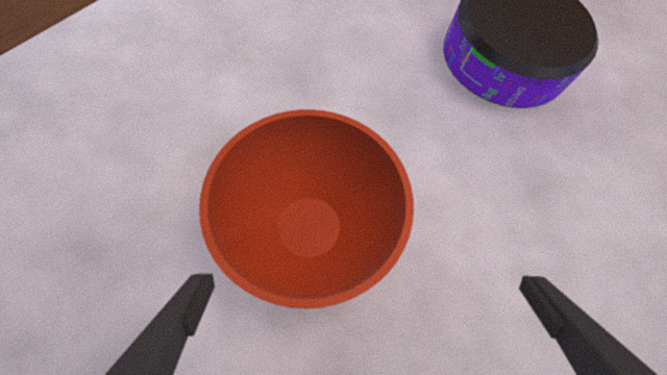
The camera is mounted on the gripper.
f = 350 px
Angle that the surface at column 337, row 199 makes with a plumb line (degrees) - 50 degrees
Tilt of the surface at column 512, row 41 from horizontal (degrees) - 0 degrees
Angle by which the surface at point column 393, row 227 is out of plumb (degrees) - 18 degrees
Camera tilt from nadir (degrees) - 24 degrees
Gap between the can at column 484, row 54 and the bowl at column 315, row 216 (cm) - 9 cm
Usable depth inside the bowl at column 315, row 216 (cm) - 4 cm
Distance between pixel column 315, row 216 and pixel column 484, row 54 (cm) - 13 cm
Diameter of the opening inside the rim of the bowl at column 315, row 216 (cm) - 8 cm
